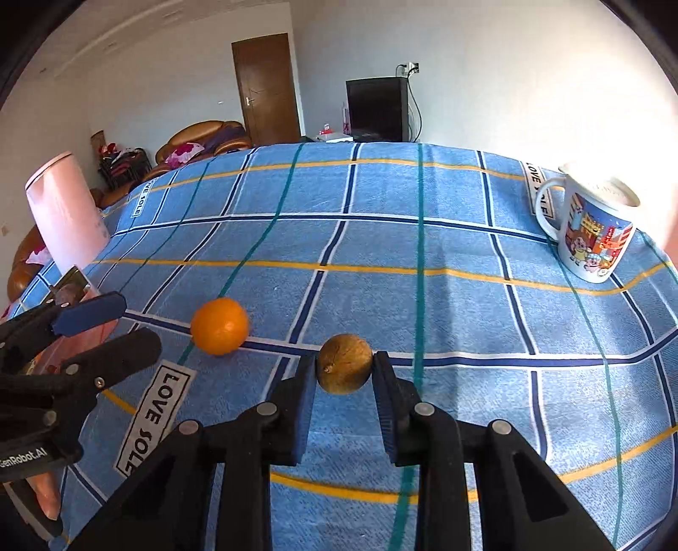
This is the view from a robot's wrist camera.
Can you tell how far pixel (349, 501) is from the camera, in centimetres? 9.2 centimetres
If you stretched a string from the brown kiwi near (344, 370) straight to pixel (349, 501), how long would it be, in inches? 2.6 inches
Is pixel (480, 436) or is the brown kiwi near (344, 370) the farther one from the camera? The brown kiwi near (344, 370)
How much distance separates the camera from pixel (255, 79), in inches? 113.4 inches
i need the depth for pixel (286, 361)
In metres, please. 0.152 metres
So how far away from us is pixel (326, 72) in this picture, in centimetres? 217.3 centimetres
